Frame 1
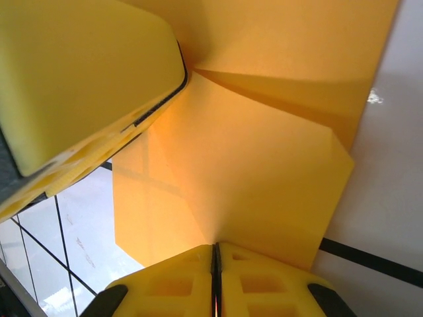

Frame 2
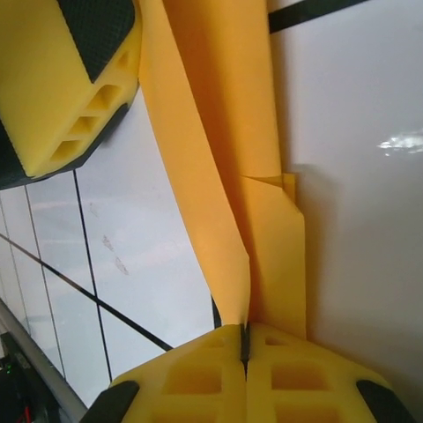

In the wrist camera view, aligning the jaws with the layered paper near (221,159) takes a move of 6 mm to the left and 47 mm up.
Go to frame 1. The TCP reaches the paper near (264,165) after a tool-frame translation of 13 mm to the right, 38 mm up and 1 mm back.
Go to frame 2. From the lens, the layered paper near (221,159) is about 83 mm away.
